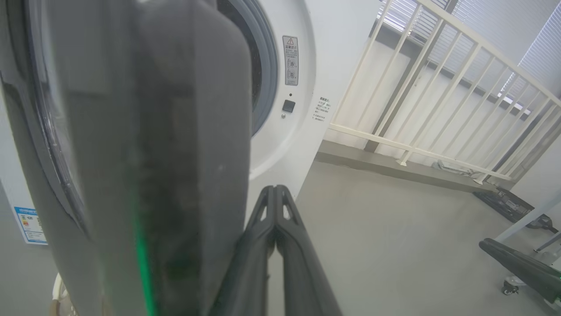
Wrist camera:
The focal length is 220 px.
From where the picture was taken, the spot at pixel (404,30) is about 107.3 cm away.
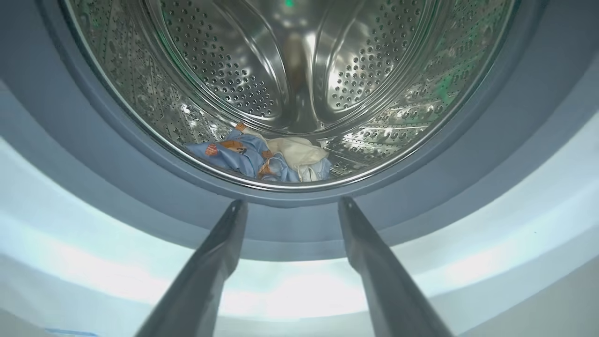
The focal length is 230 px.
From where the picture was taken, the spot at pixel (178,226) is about 17.5 cm away.
